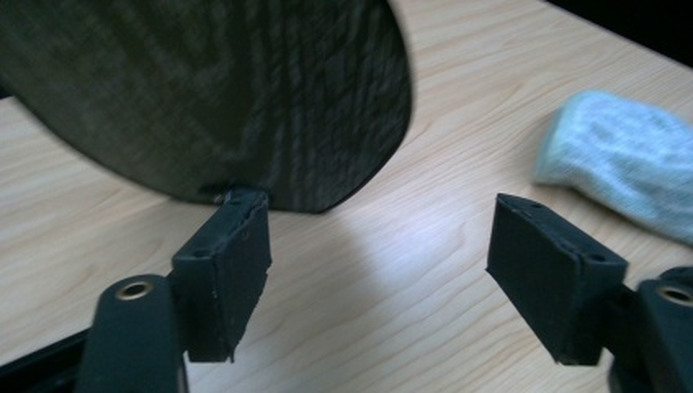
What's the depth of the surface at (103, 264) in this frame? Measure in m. 0.228 m or so.
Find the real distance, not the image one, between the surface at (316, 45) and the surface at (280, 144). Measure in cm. I get 6.5 cm.
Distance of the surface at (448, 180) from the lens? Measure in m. The surface at (448, 180) sits about 0.270 m away.
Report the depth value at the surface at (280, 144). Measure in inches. Around 7.1 in.
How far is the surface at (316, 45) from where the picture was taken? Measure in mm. Close to 126 mm.
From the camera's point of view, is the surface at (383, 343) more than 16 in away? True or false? false
